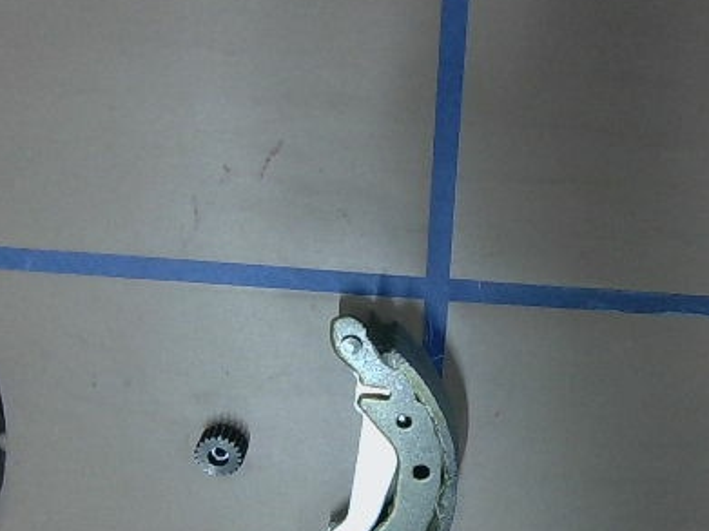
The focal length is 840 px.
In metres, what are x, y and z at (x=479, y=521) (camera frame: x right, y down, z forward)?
(0.059, 0.122, 0.391)

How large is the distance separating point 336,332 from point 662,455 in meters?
0.163

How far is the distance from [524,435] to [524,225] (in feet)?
0.327

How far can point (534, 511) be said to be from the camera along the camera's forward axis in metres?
0.387

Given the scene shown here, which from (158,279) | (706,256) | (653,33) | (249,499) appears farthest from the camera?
(249,499)

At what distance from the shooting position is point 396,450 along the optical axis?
1.196 ft

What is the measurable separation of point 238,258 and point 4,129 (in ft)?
0.335

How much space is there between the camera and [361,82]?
333 millimetres

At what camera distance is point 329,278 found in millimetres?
359

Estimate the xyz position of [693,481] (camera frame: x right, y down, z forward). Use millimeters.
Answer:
(159, 101, 376)

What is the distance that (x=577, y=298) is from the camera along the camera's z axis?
0.352m

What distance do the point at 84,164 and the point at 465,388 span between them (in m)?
0.184

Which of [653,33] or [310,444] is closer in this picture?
[653,33]

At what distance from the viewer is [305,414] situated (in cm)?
38.0

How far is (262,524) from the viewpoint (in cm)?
40.0

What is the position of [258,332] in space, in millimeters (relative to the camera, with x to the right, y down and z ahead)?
(-41, 29, 369)

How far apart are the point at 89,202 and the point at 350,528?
182 mm

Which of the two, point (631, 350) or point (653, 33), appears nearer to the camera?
point (653, 33)

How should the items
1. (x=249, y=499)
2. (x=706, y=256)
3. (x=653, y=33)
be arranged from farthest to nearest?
1. (x=249, y=499)
2. (x=706, y=256)
3. (x=653, y=33)

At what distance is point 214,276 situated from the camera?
36.3 centimetres

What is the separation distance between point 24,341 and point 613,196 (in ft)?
0.850

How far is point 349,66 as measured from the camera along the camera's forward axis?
1.088 ft

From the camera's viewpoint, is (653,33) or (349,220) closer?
(653,33)
